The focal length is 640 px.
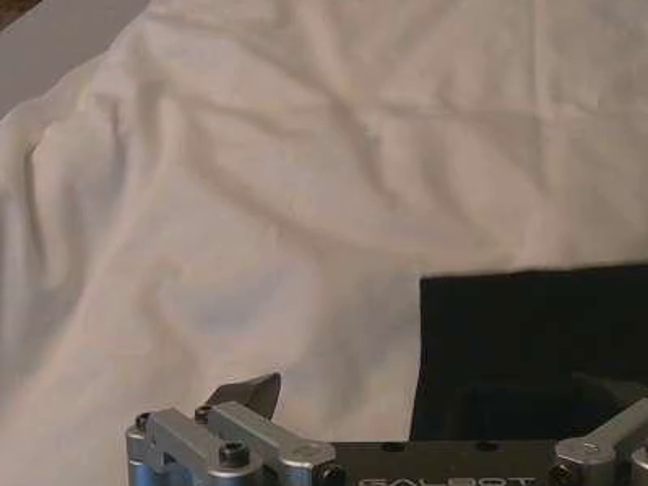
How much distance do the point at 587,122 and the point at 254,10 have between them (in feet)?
1.010

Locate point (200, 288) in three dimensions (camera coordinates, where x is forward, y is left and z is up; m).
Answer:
(0.325, 0.060, -0.022)

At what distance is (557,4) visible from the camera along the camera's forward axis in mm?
500

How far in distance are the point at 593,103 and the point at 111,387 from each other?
1.076ft

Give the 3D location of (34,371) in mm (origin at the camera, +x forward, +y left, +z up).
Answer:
(325, 139, -62)

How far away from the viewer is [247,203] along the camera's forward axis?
0.361m

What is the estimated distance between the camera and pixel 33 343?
1.114 feet

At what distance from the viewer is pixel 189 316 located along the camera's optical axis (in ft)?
1.034

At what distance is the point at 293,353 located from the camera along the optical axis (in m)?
0.281

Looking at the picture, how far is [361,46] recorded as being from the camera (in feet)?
1.645

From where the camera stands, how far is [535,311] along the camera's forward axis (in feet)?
0.918

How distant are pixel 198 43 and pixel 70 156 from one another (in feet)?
0.518

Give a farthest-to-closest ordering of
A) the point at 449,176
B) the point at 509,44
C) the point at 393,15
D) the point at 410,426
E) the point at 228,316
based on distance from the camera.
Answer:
1. the point at 393,15
2. the point at 509,44
3. the point at 449,176
4. the point at 228,316
5. the point at 410,426

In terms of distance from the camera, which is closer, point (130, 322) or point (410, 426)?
point (410, 426)

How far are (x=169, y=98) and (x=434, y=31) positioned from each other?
210mm

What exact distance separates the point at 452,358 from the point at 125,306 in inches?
6.59

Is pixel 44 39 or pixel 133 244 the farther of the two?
pixel 44 39

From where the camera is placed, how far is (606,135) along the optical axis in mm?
374

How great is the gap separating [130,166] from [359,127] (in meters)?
0.151

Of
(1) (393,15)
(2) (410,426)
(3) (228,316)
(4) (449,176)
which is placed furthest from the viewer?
(1) (393,15)

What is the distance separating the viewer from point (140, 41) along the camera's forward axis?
0.547 m

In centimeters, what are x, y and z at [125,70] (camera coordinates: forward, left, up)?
(51.1, 15.2, 13.3)

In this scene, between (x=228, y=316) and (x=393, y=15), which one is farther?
(x=393, y=15)
